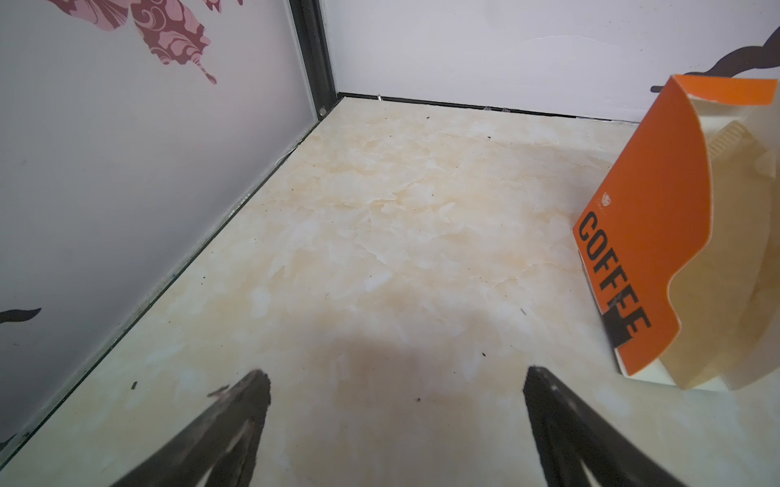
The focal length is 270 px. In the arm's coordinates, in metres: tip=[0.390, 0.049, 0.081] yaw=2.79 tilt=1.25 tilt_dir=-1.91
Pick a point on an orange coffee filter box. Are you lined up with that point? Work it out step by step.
Orange coffee filter box: at (678, 224)
Where the gripper would land if lowered vertically: (398, 435)
Error right in the image ≈ 0.141 m
Error up in the image ≈ 0.063 m
Image right, in the arm's axes = (cos(yaw), sin(yaw)) = (cos(2.79), sin(2.79)) = (-0.939, 0.344)
Image up, in the arm's axes = (-sin(yaw), cos(yaw)) = (-0.344, -0.939)
Move = error right × image right + error up × image up = 0.141 × (-0.939, 0.344) + 0.063 × (-0.344, -0.939) = (-0.154, -0.011) m
New position = tip + move = (0.390, 0.049) + (-0.154, -0.011) = (0.236, 0.038) m
Length of the move = √((-0.154)² + (-0.011)²) = 0.154 m
Lined up (within 0.02 m)? 0.154 ≥ 0.02, so no
